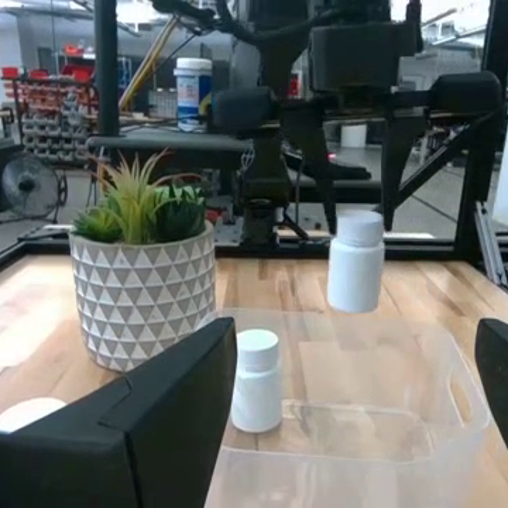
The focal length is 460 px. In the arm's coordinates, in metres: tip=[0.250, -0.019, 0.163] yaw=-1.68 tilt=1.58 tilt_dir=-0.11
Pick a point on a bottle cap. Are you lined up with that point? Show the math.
Bottle cap: pixel (258, 340)
Where the gripper would land if lowered straight down: below the picture
Error right in the picture ≈ -0.047 m
Error up in the picture ≈ 0.217 m
Picture right, in the arm's axes = (cos(yaw), sin(yaw)) = (cos(-1.68), sin(-1.68)) = (-0.109, -0.994)
Picture up, in the arm's axes = (-sin(yaw), cos(yaw)) = (0.994, -0.109)
Move = error right × picture right + error up × picture up = -0.047 × (-0.109, -0.994) + 0.217 × (0.994, -0.109) = (0.221, 0.023) m
Goal = tip + move = (0.250, -0.019) + (0.221, 0.023) = (0.471, 0.004) m
Length of the move = √(0.221² + 0.023²) = 0.222 m
Lined up (within 0.02 m)? 0.222 ≥ 0.02, so no
